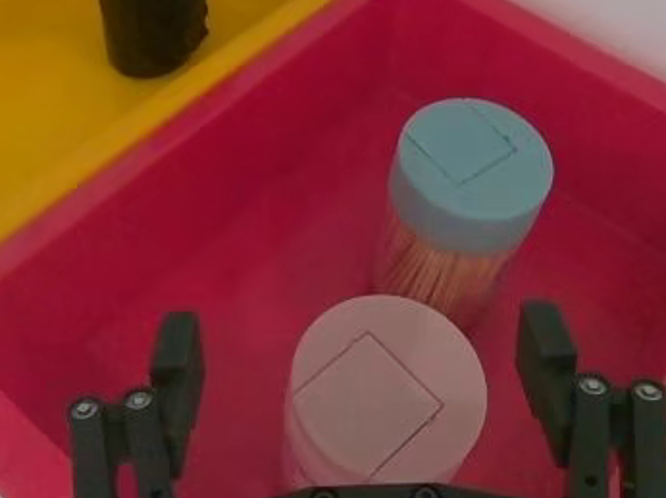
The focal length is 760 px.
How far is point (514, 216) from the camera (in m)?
0.220
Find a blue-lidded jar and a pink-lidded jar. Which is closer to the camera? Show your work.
Blue-lidded jar: pixel (472, 175), depth ≈ 22.8 cm
Pink-lidded jar: pixel (382, 391), depth ≈ 18.3 cm
Compare the depths: 18.3 < 22.8
Closer to the camera: pink-lidded jar
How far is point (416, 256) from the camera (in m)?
0.245
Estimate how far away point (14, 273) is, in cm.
21.3
